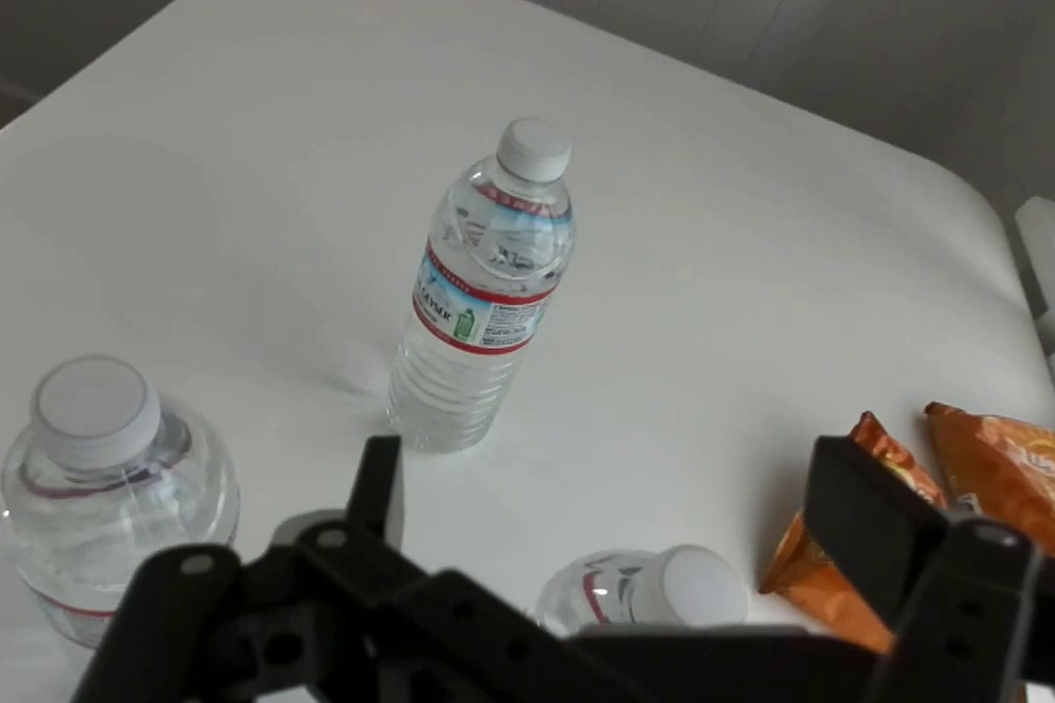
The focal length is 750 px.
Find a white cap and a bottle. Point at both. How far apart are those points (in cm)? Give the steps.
White cap: pixel (95, 406), depth ≈ 17.5 cm
Bottle: pixel (501, 237), depth ≈ 30.2 cm
Difference across the image ≈ 11.8 cm
Depth difference = 30.2 − 17.5 = 12.7 cm
Straight-line distance = √(difference across the image² + depth difference²) = √(11.8² + 12.7²) = 17.3 cm
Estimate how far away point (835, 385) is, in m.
0.540
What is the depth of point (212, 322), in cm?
44.1
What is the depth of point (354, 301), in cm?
47.5
